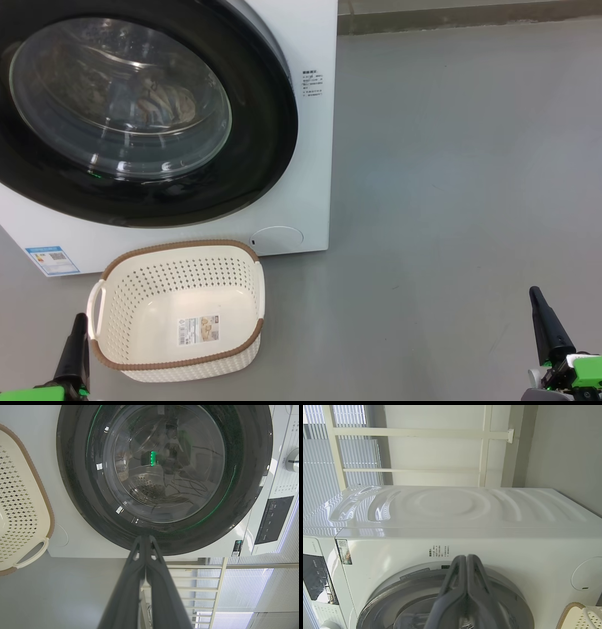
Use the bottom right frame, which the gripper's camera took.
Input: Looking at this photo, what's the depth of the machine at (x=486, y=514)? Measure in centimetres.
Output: Roughly 52.8 cm
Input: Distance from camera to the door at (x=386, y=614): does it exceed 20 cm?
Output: Yes
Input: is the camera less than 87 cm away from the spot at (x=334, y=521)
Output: Yes
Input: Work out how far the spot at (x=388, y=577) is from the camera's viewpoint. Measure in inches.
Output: Roughly 19.0 in
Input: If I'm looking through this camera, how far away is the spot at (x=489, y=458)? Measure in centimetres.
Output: Roughly 119.7 cm
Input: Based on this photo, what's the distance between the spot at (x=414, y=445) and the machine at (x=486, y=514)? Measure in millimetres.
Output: Roughly 788 mm
